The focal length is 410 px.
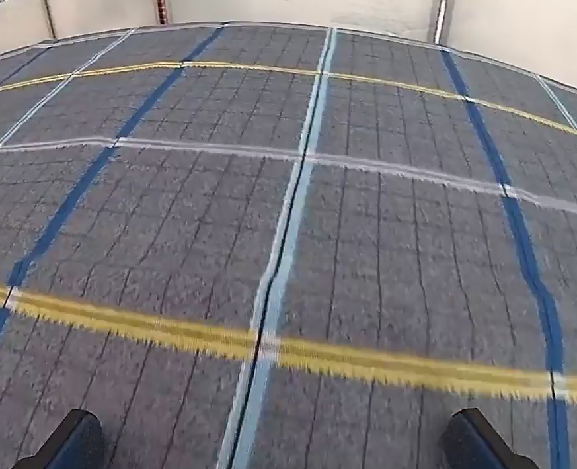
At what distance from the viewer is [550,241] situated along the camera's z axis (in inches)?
6.51

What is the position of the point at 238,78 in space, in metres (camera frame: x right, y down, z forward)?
(-0.033, -0.109, 0.266)

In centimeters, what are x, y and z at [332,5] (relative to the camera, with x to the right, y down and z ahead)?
(7.7, -40.0, 62.3)

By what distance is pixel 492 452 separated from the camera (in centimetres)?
7.8

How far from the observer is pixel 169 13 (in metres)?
0.671

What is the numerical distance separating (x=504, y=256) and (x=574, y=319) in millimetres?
41

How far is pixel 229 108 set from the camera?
23.5 cm

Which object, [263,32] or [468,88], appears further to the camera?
[263,32]

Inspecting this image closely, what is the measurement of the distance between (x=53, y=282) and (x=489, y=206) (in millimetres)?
196

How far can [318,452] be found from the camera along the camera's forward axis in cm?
10.1

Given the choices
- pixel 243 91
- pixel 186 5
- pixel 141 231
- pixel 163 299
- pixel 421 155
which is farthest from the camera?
pixel 186 5

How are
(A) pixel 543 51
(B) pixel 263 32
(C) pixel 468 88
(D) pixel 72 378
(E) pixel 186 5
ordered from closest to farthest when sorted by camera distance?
(D) pixel 72 378 < (C) pixel 468 88 < (B) pixel 263 32 < (A) pixel 543 51 < (E) pixel 186 5

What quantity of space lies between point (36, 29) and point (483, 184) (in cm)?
119.0

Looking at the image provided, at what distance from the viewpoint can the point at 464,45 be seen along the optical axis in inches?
23.83

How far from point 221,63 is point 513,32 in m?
0.545

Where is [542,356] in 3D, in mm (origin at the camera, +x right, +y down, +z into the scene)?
(94, 41, 123)

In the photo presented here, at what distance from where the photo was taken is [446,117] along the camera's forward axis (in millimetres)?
240

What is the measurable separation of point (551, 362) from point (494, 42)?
2.118 ft

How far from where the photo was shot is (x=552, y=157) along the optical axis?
0.221 meters

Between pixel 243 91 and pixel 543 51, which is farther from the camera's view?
pixel 543 51

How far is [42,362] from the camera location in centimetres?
11.7

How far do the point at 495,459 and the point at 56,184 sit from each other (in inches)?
8.54

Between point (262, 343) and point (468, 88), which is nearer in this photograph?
point (262, 343)
